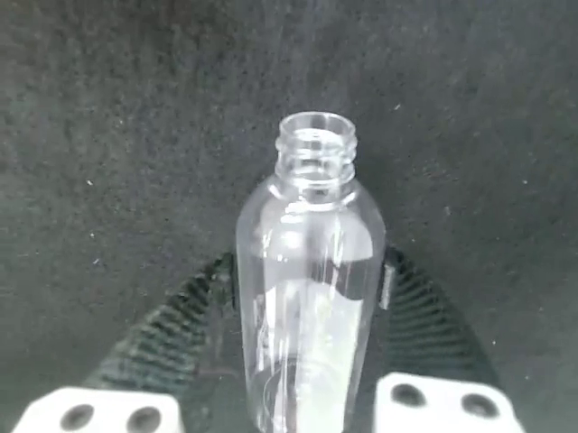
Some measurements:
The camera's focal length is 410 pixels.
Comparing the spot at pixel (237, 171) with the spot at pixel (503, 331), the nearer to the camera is the spot at pixel (237, 171).
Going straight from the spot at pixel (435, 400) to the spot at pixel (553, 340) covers 12 centimeters.
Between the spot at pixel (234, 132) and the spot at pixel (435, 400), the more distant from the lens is the spot at pixel (234, 132).
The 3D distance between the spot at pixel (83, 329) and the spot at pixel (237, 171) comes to 10 centimeters.
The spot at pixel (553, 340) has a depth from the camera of 16 centimeters.
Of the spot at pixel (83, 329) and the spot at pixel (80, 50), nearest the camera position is the spot at pixel (80, 50).
